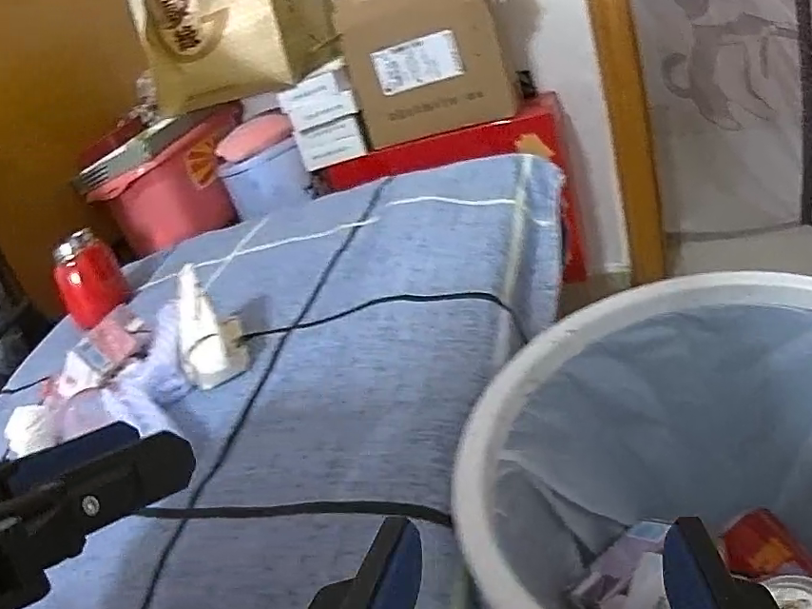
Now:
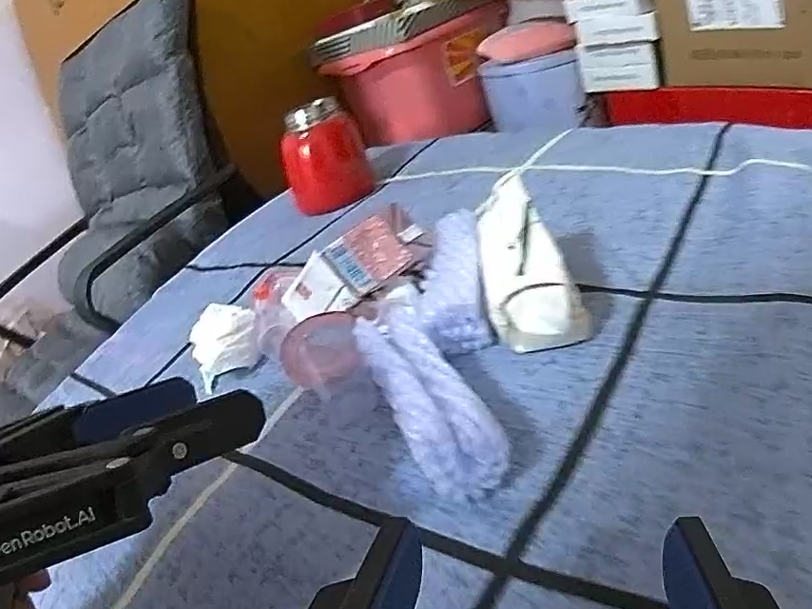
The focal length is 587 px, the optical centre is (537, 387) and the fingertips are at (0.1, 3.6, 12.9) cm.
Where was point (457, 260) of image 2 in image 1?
[164, 336]
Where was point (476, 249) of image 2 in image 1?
[176, 326]
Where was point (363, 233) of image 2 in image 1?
[101, 331]
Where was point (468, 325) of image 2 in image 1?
[173, 379]
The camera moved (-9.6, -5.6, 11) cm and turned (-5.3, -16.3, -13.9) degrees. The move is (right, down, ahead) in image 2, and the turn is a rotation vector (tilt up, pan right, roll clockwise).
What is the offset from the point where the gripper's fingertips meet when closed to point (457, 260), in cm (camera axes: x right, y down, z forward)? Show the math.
Same point in image 1: (164, 336)
Lens distortion: too large to triangulate
Estimated depth ≈ 30.0 cm
Right of the camera ≈ -4.2 cm
Down from the camera ≈ -6.6 cm
From the fingertips = (right, down, depth) - fingertips = (-4.2, -6.6, 30.0) - (0.1, 3.6, 12.9) = (-4.3, -10.2, 17.1) cm
Between the fingers? no
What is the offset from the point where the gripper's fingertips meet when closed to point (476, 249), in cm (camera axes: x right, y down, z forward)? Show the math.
Same point in image 1: (176, 326)
Lens distortion: too large to triangulate
Estimated depth ≈ 30.6 cm
Right of the camera ≈ -3.3 cm
Down from the camera ≈ -7.3 cm
From the fingertips = (right, down, depth) - fingertips = (-3.3, -7.3, 30.6) - (0.1, 3.6, 12.9) = (-3.4, -10.9, 17.7) cm
Between the fingers? no
